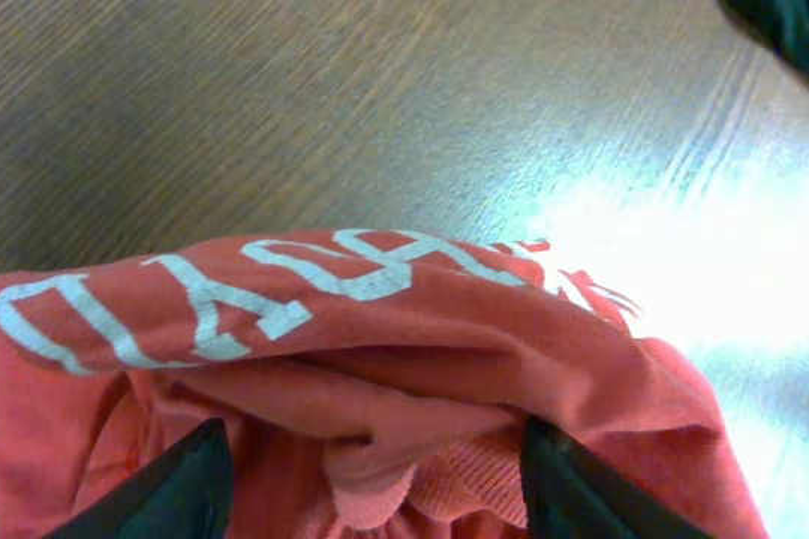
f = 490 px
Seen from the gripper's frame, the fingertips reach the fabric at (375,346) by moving 0 cm right, 2 cm up and 1 cm forward.
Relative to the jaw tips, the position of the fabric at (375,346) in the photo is higher.
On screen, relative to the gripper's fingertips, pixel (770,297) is higher.
